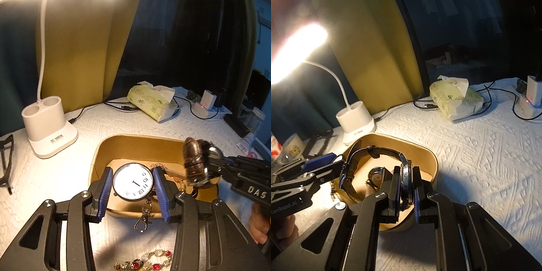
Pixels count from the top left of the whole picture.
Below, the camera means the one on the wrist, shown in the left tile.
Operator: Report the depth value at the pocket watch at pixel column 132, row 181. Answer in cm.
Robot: 11.4cm
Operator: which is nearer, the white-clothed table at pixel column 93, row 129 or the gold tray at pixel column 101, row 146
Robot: The gold tray
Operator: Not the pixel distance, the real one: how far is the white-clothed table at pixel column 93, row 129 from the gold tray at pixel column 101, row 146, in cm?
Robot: 11.7cm
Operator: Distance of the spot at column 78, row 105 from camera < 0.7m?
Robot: Yes
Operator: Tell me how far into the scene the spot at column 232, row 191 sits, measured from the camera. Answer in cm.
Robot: 19.0cm
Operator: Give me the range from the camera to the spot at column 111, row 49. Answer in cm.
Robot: 26.0cm
